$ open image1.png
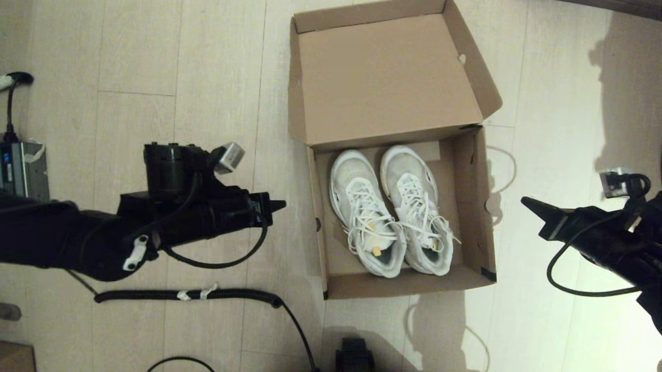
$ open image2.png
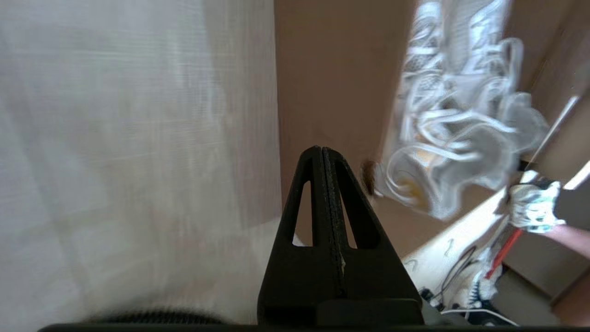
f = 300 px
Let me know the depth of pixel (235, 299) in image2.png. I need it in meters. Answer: 0.387 m.
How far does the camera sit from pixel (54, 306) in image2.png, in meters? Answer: 0.240 m.
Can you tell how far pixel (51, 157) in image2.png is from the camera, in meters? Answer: 0.184 m.
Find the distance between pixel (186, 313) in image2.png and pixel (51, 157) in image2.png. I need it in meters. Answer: 0.231 m.
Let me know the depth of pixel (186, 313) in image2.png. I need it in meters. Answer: 0.339 m.
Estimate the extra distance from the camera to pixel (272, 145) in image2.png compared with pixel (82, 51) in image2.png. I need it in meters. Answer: 0.116 m.
